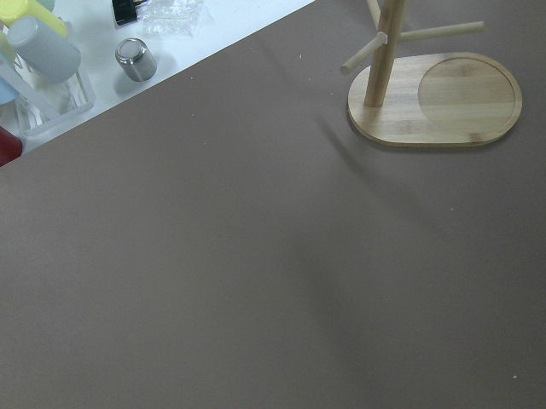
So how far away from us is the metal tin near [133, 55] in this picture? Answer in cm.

Roughly 67.0 centimetres.

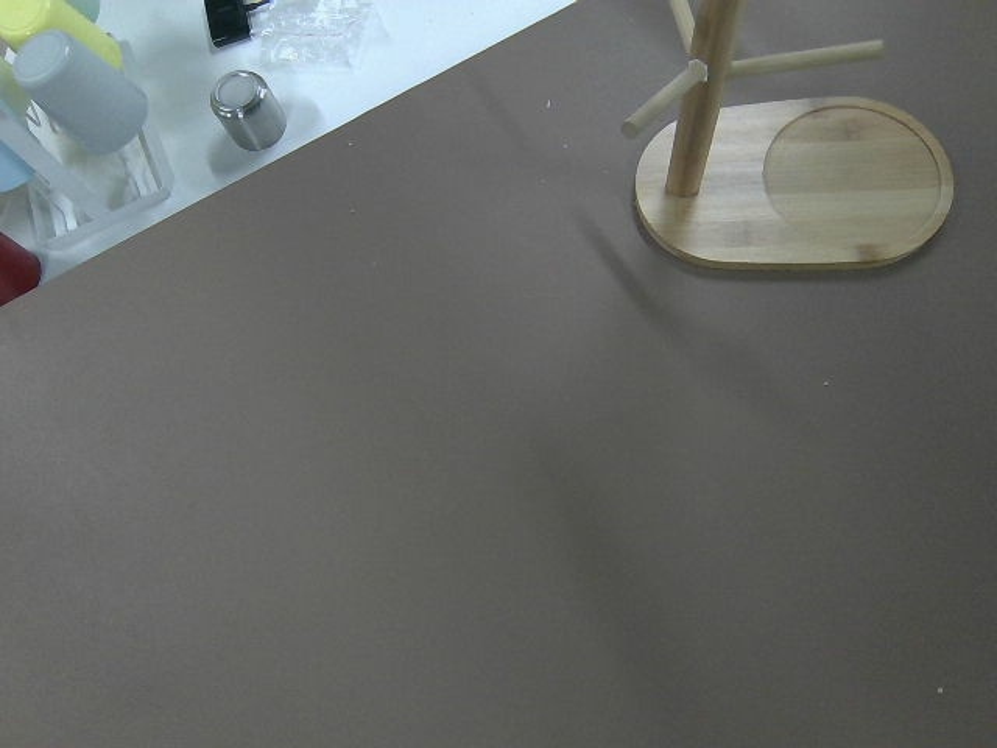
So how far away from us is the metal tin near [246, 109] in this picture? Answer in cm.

Roughly 67.2 centimetres.

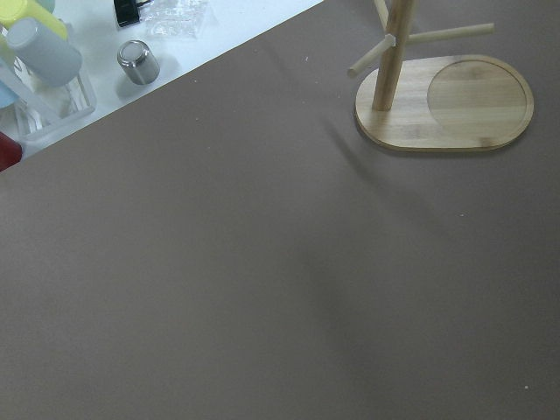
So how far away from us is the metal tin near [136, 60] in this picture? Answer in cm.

Roughly 67.1 centimetres.

